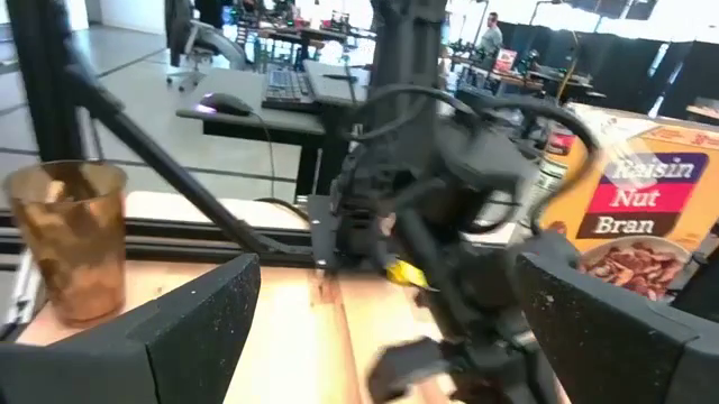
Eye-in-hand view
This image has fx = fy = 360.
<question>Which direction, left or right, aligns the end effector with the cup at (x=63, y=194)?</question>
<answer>Left</answer>
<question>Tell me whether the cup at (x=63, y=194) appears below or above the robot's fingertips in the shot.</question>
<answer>Above</answer>
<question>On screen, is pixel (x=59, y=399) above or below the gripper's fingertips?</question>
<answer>Below</answer>
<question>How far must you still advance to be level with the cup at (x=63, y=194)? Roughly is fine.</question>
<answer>10 inches</answer>
